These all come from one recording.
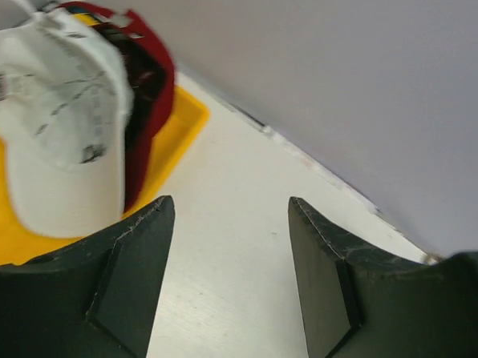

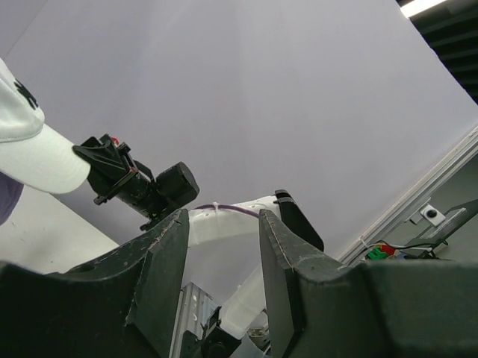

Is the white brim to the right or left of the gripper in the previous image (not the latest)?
left
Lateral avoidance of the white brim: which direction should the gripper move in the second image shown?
right
